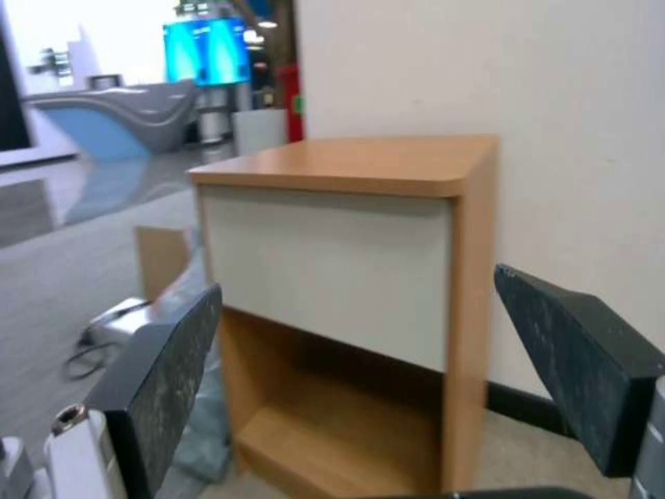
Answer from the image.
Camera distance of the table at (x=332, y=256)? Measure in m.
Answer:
0.434 meters
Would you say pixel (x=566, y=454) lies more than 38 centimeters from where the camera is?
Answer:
Yes
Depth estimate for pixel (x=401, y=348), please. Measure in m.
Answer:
0.419 meters
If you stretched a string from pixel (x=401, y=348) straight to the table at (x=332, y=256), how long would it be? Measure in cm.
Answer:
12.2 centimeters
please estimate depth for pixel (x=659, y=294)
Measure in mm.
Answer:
573 millimeters
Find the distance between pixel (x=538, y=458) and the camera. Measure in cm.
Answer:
64.0 centimeters
